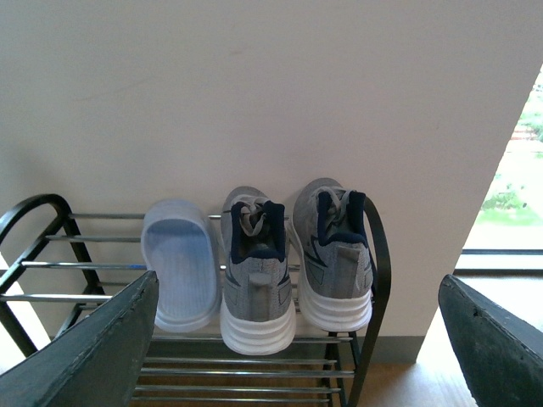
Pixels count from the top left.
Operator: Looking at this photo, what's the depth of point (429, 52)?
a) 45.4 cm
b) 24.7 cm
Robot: a
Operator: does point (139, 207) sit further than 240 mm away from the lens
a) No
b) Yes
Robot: b
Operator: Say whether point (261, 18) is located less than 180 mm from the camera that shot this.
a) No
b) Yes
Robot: a
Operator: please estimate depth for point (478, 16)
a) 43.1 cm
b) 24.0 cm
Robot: a
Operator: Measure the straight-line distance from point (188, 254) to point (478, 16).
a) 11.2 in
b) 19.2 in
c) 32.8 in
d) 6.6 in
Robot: b
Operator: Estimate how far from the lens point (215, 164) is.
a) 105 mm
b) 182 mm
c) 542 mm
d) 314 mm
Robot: c
